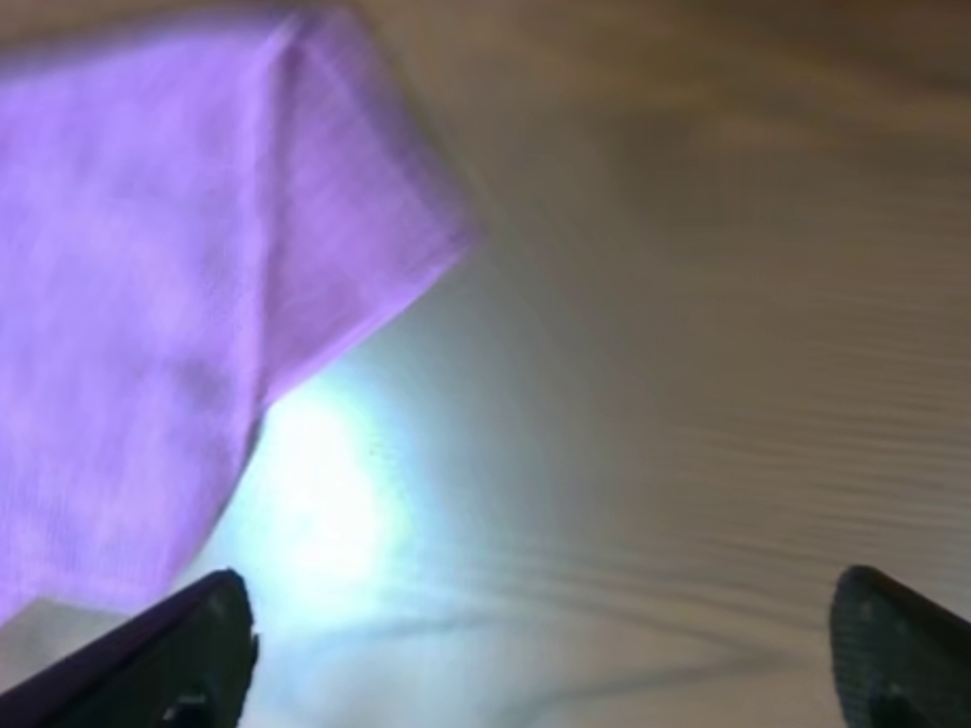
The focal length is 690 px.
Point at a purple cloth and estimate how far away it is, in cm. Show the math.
Location: (161, 216)
Edges: (64, 47), (185, 563)
Span in pixels = √((185 - 64)² + (563 - 47)²) = 530 px
Actual span ≈ 16.9 cm
Depth = focal length × actual span / span in pixels = 690 × 16.9 / 530 = 22.0 cm
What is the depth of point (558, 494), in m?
0.235
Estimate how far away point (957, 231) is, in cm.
20.6
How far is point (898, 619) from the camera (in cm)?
7.5
